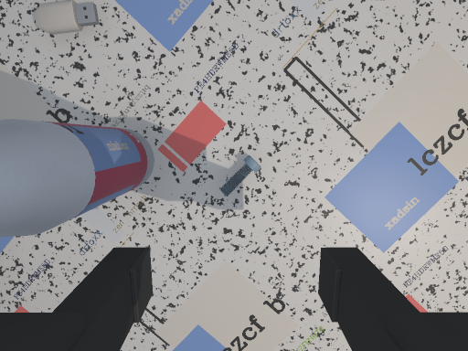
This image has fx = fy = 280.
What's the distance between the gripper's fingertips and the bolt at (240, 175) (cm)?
About 7cm.
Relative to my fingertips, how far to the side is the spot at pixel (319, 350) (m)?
Right: 0.06m.
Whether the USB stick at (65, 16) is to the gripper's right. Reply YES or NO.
NO.
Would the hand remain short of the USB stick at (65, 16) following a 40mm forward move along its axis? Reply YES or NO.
YES.
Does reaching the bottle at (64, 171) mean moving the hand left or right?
Left.
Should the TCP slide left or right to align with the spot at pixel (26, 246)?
Left.
